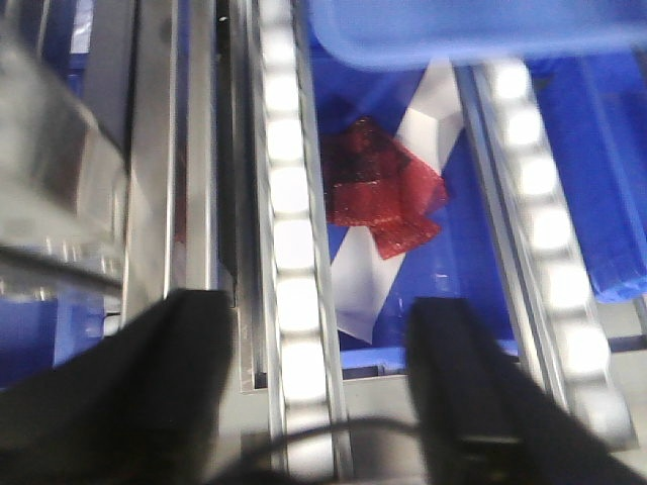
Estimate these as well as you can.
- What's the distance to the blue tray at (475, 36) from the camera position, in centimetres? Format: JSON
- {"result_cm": 33.1}
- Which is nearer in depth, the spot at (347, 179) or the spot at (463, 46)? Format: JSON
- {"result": "spot at (463, 46)"}
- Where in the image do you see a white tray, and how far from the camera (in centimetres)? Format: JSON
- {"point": null, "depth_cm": null}
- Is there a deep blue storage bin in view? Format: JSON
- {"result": true}
